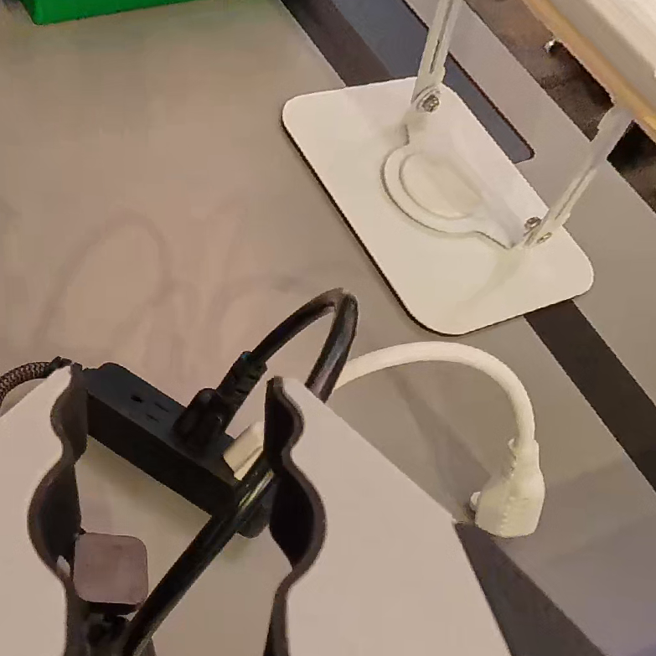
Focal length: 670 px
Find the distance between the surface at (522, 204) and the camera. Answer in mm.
Around 578 millimeters
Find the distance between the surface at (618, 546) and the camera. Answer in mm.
Around 432 millimeters
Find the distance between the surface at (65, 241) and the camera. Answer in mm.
Around 409 millimeters
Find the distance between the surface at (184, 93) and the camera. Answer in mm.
Around 525 millimeters
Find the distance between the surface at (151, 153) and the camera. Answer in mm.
Around 478 millimeters
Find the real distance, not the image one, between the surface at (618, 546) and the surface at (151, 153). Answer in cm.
Around 38.7 centimeters
